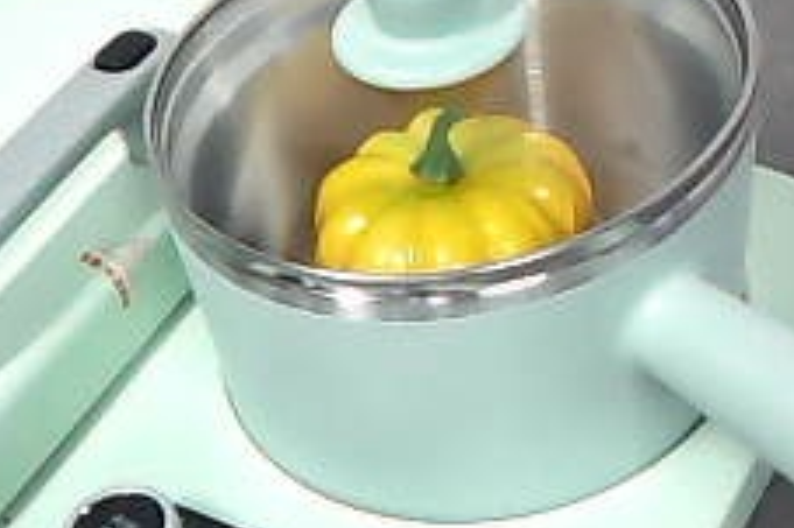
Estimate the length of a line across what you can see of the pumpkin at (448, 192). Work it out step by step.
True span ≈ 7.8 cm
Edge pixels: (316, 192), (592, 192)
Apparent span = 592 - 316 = 276 px
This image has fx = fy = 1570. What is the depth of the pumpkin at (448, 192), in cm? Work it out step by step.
Distance from the camera = focal length * true span / apparent span = 1570 * 7.8 / 276 = 44.4 cm
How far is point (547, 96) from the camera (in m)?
0.44
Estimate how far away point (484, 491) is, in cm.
41.4
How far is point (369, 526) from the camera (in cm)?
43.2
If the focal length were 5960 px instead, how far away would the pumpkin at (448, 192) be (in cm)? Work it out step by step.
Distance from the camera = focal length * true span / apparent span = 5960 * 7.8 / 276 = 168.4 cm
